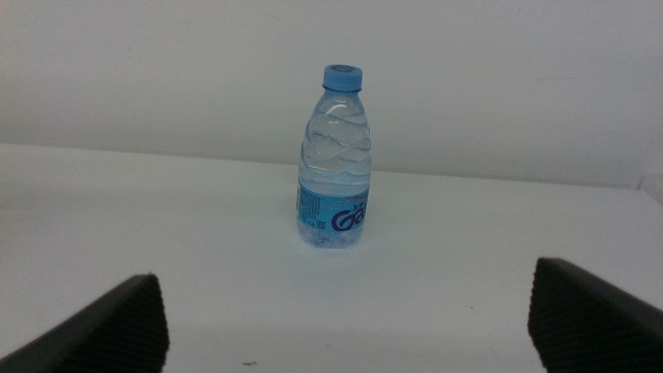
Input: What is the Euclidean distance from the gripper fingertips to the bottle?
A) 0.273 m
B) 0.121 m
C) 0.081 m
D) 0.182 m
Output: A
